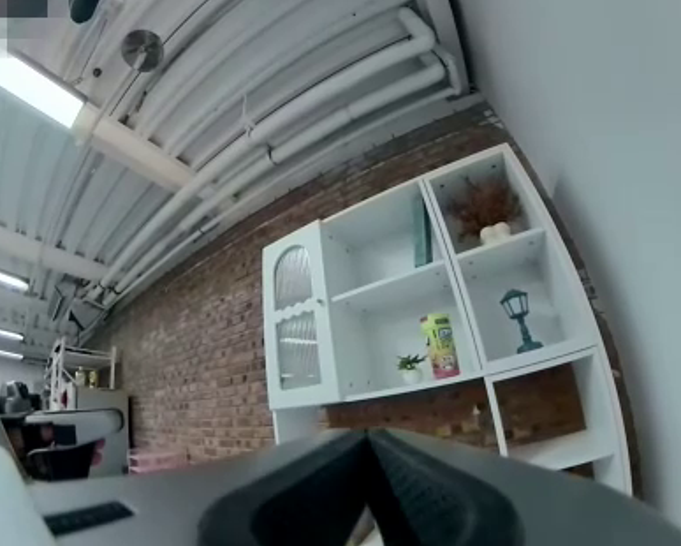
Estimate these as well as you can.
Measure the spot at pixel (437,346) to the point at (375,441), straight line. Use a full sentence. -> A straight line from the spot at pixel (437,346) to the point at (375,441) would be 62.1 cm long.
Could you figure out which of the spot at pixel (437,346) and the point at (190,265) is farther away? Use a full sentence. -> Seen from the camera, of the spot at pixel (437,346) and the point at (190,265) the further one is the point at (190,265).
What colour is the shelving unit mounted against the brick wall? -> White
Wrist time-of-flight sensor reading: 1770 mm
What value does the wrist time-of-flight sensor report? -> 1770 mm
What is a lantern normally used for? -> Giving light
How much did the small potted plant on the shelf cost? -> Can't tell from the photo
Depth to the point at (375,441), please. Use a full sentence. -> Seen from the camera, the point at (375,441) lies at a depth of 9.1 cm.
How much distance lies between the point at (437,261) and the point at (190,265), point to point? Use a full sentence. -> Between the point at (437,261) and the point at (190,265), the distance is 212.7 cm.
